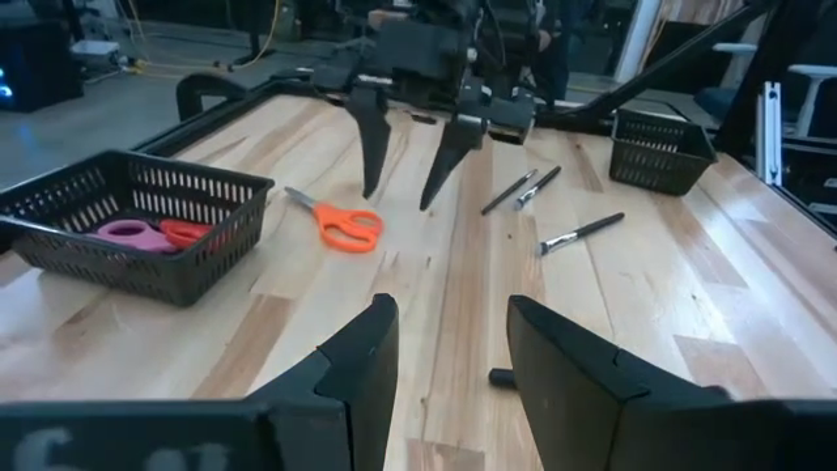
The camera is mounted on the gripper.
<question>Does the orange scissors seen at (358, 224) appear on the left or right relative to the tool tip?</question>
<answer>left</answer>
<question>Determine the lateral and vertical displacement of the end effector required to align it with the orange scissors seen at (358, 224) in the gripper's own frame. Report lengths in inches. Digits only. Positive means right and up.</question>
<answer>-2.7, -2.5</answer>
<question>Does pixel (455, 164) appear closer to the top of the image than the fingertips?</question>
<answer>yes</answer>
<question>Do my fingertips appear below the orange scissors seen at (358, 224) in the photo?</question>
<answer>yes</answer>
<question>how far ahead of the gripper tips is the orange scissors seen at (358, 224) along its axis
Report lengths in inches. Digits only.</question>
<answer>10.6</answer>
